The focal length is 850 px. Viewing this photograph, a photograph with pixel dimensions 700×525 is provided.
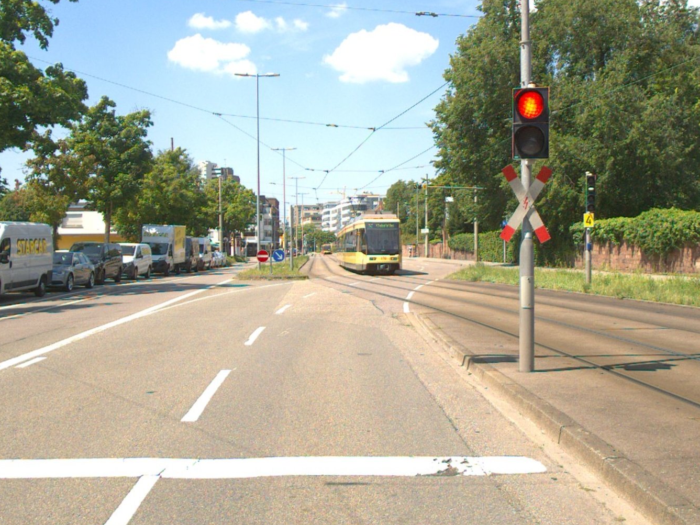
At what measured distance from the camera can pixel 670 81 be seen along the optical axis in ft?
167

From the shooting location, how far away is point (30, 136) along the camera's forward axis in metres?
34.7

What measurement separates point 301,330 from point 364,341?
253 centimetres

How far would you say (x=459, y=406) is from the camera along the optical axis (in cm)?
812

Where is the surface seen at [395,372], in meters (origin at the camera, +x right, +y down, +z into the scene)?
(0.55, 1.27, 10.27)

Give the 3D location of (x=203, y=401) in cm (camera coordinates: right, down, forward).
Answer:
(-147, 132, 847)

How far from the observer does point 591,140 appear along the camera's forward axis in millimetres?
47424

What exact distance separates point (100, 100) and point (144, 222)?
12.5 metres

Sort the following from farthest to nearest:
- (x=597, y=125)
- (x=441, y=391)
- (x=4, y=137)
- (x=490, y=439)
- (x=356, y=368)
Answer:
(x=597, y=125), (x=4, y=137), (x=356, y=368), (x=441, y=391), (x=490, y=439)

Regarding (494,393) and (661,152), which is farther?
(661,152)

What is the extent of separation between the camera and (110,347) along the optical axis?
13129 millimetres

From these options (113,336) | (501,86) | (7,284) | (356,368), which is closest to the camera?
(356,368)

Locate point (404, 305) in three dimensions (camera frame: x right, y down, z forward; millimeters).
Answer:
(1357, 1019, 21029)

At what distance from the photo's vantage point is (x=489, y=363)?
10.1 metres

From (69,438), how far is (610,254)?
3876cm

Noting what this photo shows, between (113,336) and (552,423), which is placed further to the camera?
(113,336)

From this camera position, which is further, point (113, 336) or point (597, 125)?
point (597, 125)

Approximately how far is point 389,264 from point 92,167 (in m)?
16.2

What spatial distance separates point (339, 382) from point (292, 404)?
1.30m

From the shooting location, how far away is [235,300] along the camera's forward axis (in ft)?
79.2

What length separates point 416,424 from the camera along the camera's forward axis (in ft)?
23.9

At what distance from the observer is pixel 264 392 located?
29.5 ft

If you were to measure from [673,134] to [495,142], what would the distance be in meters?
10.4
